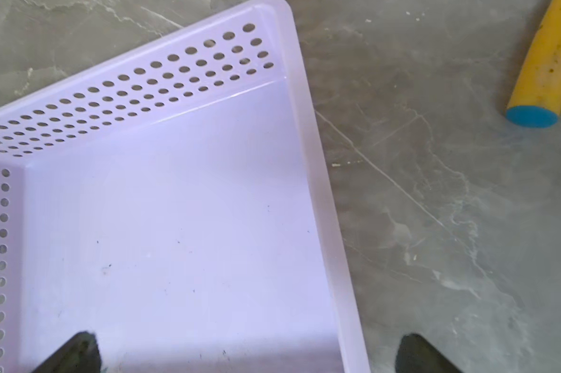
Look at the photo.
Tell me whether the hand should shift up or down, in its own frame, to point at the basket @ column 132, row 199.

down

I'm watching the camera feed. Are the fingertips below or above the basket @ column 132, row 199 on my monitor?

below

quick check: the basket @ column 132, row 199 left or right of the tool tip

left

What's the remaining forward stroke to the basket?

0.199 m

